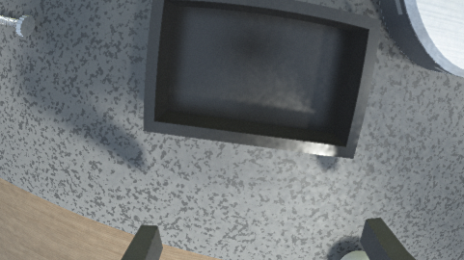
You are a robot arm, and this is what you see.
Query: To get my fingers lined up with the bolt, which way and how far do I move sideways? Answer in centimetres. Round it.
Result: 15 centimetres to the left
Query: To get my fingers lined up with the can, which way and how far do I move sideways? Answer in centimetres. Round it.
Result: 9 centimetres to the right
Query: To get my fingers lined up with the surface at (416, 228), which way and how far do I move sideways? Answer in centimetres. Round it.
Result: 12 centimetres to the right
Query: Robot self-check: advance 3 centimetres in gripper direction; still short of the surface at (416, 228)?
Result: Yes
Query: How far would my fingertips travel in a straight line to get to the tray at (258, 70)? Answer in centimetres. Round it.
Result: About 8 centimetres
Query: Moving forward 2.1 centimetres along where it's aimed, does the hand stay short of the bolt?
Result: Yes
Query: how far away is the can from the camera in this shot
Answer in centimetres. Round it.
Result: About 9 centimetres
